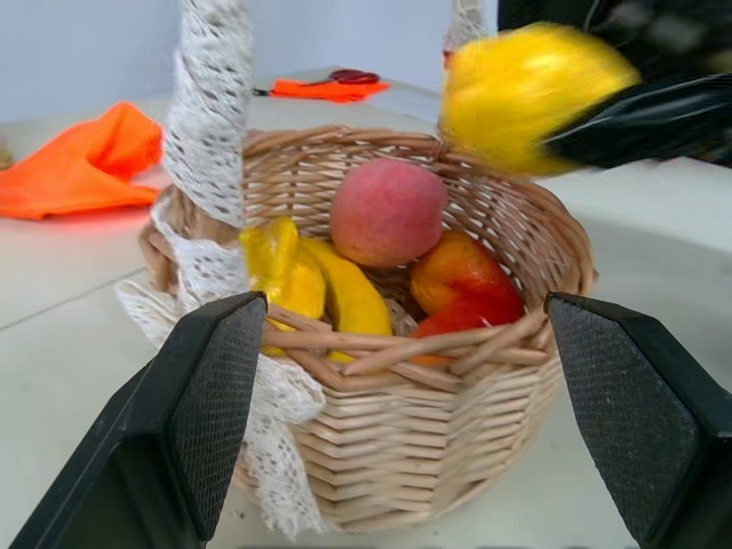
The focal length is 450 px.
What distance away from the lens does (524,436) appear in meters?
0.187

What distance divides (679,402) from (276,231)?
193 mm

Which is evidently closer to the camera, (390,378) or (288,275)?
(390,378)

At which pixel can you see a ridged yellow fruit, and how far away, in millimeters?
(276, 268), 212 millimeters

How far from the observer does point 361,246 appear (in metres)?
0.258

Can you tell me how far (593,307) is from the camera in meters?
0.086

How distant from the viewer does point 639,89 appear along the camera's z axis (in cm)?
12.5

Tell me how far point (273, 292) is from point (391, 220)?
3.12 inches

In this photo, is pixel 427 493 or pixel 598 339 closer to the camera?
pixel 598 339

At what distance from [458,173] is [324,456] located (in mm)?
189

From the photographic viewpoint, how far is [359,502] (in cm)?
16.3

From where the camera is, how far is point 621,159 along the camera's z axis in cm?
13.2

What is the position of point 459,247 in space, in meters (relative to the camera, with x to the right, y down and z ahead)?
(0.052, -0.016, 0.255)

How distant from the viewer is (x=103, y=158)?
0.390 meters

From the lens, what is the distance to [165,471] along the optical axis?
60mm

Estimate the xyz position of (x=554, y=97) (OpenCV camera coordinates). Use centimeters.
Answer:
(5.3, -5.0, 12.7)

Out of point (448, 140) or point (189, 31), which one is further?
point (448, 140)

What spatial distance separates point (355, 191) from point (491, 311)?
0.323ft

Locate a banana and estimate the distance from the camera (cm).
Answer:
[343, 296], 24.5 cm

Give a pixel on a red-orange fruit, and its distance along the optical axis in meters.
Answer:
[463,287], 0.246 meters
